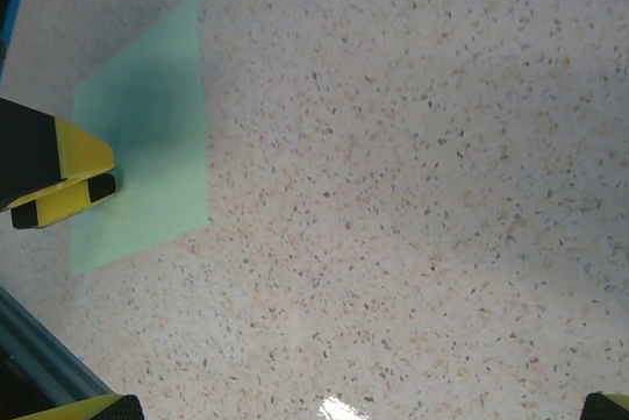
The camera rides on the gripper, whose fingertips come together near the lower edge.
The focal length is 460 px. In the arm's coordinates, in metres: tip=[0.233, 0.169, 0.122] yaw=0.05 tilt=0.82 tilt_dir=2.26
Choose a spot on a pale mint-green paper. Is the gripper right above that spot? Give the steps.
Pale mint-green paper: at (142, 102)
Spot straight below the gripper: (512, 367)
Error right in the image ≈ -0.283 m
Error up in the image ≈ 0.201 m
Image right, in the arm's axes = (cos(yaw), sin(yaw)) = (cos(0.05), sin(0.05)) = (0.999, 0.050)
Image up, in the arm's axes = (-sin(yaw), cos(yaw)) = (-0.050, 0.999)
Move = error right × image right + error up × image up = -0.283 × (0.999, 0.050) + 0.201 × (-0.050, 0.999) = (-0.293, 0.187) m
Goal = tip + move = (0.233, 0.169) + (-0.293, 0.187) = (-0.060, 0.356) m
Distance to move = √((-0.293)² + 0.187²) = 0.348 m
Lined up (within 0.02 m)? 0.348 ≥ 0.02, so no
